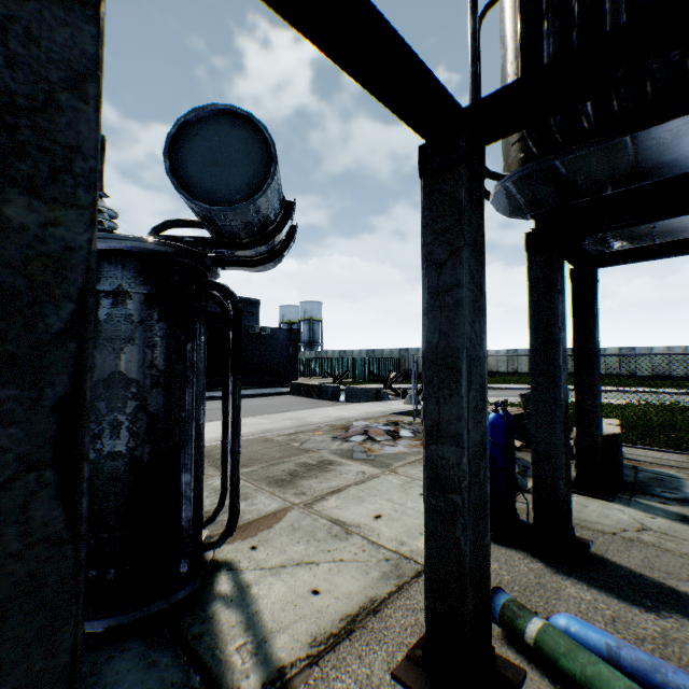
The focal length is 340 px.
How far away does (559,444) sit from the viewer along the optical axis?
363 centimetres

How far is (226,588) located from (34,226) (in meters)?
3.37

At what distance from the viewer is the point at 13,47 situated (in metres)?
0.68

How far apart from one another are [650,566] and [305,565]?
133 inches

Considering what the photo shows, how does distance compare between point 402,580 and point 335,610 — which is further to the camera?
point 402,580

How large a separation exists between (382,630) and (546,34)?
483 centimetres

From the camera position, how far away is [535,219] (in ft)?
13.0

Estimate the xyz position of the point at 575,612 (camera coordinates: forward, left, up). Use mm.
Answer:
(2758, -1849, -2142)

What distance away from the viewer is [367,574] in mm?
3242

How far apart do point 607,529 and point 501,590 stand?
2451 millimetres

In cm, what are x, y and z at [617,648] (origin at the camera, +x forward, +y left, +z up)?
(216, -171, -190)

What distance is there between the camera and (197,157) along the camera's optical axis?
2527 mm

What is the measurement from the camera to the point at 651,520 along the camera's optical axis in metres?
4.34

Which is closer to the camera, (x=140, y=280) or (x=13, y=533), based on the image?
(x=13, y=533)

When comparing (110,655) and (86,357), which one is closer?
(86,357)

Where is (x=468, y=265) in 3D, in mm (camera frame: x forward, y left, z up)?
(2133, -770, 490)

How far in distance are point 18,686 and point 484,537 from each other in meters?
2.21

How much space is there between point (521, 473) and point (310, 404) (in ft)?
40.7

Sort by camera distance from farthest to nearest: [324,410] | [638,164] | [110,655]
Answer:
1. [324,410]
2. [638,164]
3. [110,655]

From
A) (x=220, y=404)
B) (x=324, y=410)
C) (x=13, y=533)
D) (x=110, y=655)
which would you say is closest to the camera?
(x=13, y=533)

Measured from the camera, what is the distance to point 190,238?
9.84 feet

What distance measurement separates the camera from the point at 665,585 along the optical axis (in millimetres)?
3092

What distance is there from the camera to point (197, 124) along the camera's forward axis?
2.54 m
